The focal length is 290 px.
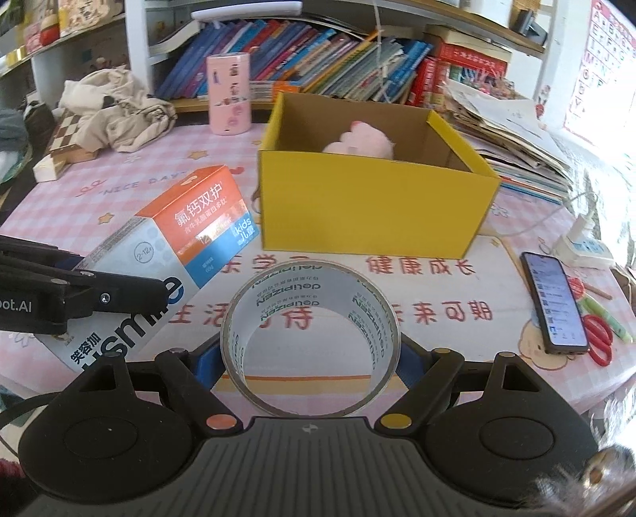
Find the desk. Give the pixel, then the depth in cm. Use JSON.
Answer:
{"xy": [119, 186], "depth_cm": 40.9}

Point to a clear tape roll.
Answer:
(310, 301)

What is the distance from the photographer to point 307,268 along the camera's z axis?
5.64 inches

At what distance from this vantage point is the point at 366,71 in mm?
580

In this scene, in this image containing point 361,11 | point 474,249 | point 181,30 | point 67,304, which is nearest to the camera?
point 67,304

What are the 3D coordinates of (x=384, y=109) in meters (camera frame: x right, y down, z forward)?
(0.118, -0.237, 0.399)

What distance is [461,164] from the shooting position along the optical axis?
1.060 feet

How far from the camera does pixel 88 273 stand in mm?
99

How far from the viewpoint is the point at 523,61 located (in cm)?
50.7

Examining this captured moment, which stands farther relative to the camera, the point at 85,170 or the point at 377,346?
the point at 85,170

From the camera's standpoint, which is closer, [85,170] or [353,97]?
[85,170]

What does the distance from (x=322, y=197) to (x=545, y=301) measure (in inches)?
12.06

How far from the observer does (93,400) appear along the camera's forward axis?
5.2 centimetres

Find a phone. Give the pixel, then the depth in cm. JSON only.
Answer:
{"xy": [554, 302], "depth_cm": 28.2}

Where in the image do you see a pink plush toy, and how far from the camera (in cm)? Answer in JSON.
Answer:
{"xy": [366, 141], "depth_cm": 38.4}

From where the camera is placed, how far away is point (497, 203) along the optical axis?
0.446m

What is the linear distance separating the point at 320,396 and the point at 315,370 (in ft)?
0.075

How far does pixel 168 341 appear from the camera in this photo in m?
0.243

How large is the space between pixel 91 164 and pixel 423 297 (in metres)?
0.642

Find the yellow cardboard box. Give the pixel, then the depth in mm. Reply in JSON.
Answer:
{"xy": [369, 207], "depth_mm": 282}

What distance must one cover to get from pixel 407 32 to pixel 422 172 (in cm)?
60.2

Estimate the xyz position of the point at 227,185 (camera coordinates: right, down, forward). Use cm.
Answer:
(-4.7, -4.7, 16.8)
